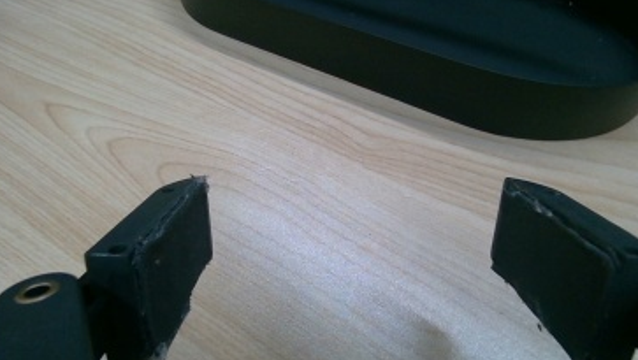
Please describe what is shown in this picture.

The picture shows part of a dark, rounded tray-like object on a light wood-grain surface, with two black gripper fingers in the lower corners.

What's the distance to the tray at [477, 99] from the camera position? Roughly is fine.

About 16 cm.

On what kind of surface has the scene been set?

A light wood-grain surface.

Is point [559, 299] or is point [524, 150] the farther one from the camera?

Point [524, 150].

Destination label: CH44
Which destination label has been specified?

CH44

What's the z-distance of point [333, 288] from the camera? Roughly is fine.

About 12 cm.

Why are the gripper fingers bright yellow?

They are black, not yellow.

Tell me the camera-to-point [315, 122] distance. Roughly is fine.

About 18 cm.

